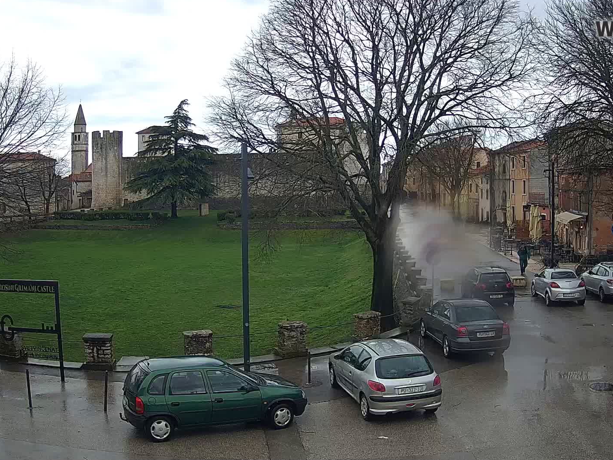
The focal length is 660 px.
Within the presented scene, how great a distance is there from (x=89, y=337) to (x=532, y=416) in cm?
1050

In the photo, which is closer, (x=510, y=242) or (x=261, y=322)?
(x=261, y=322)

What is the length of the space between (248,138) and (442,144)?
635 cm

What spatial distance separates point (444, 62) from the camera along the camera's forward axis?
70.3 feet

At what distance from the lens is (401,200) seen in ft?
90.6

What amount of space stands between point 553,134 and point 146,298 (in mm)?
19112

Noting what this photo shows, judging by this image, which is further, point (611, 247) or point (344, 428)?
point (611, 247)

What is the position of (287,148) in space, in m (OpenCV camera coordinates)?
(-0.60, -2.62, 21.02)

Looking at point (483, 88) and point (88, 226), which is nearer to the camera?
point (483, 88)

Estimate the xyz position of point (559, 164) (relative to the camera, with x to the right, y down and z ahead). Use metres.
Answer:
(12.16, -3.16, 31.78)

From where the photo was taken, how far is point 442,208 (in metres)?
68.4

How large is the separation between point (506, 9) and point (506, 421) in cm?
1422

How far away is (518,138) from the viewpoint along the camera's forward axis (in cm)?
2130

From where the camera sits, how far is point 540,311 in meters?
22.5

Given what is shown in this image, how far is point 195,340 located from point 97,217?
54.4m

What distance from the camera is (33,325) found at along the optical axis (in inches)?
962

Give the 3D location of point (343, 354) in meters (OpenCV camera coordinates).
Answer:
(0.78, 2.62, 13.89)

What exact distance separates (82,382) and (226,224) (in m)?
47.9

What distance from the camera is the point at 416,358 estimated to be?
12.4m

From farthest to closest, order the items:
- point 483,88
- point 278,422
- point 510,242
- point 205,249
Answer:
point 205,249
point 510,242
point 483,88
point 278,422

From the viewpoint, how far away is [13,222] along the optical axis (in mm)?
61510

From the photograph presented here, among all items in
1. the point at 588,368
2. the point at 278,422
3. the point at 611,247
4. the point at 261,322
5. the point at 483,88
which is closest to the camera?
the point at 278,422

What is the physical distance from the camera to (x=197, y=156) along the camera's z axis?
67.2 m
